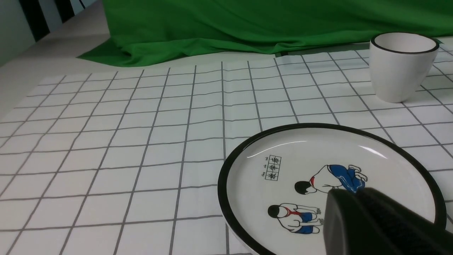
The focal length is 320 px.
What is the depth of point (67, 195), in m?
0.33
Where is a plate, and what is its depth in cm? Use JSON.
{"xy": [298, 160], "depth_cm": 33.3}
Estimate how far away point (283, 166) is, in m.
0.33
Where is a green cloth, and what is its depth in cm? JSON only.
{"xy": [164, 30], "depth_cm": 61.2}
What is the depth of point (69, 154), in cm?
38.3
